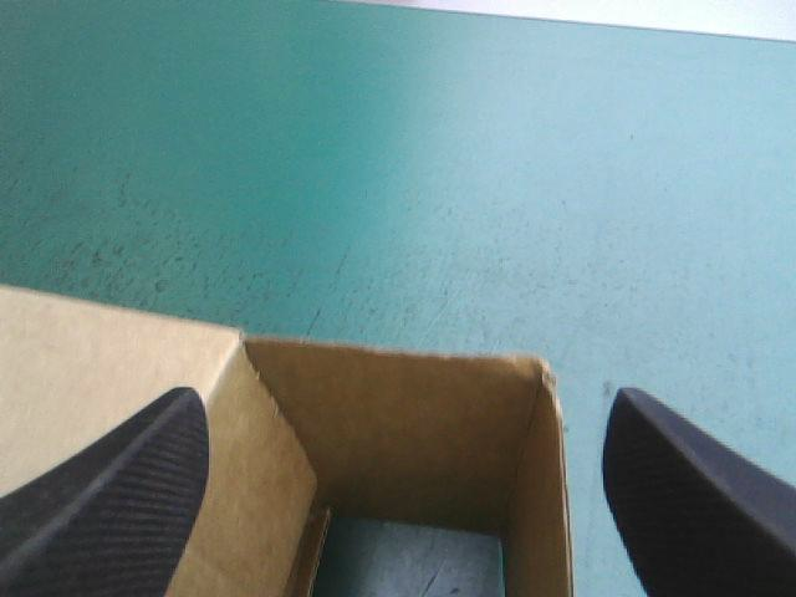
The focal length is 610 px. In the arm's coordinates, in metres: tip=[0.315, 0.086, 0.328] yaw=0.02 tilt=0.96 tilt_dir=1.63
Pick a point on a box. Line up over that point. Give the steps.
Box: at (327, 429)
Spot straight below the gripper: (418, 595)
Error right in the image ≈ -0.038 m
Error up in the image ≈ 0.053 m
Image right, in the arm's axes = (cos(yaw), sin(yaw)) = (cos(0.02), sin(0.02)) = (1.000, 0.020)
Image up, in the arm's axes = (-sin(yaw), cos(yaw)) = (-0.020, 1.000)
Move = error right * image right + error up * image up = -0.038 * (1.000, 0.020) + 0.053 * (-0.020, 1.000) = (-0.039, 0.052) m
Goal = tip + move = (0.315, 0.086) + (-0.039, 0.052) = (0.276, 0.138) m
Distance to move = sqrt((-0.039)^2 + 0.052^2) = 0.065 m
Lined up already (within 0.02 m)? 0.065 >= 0.02, so no
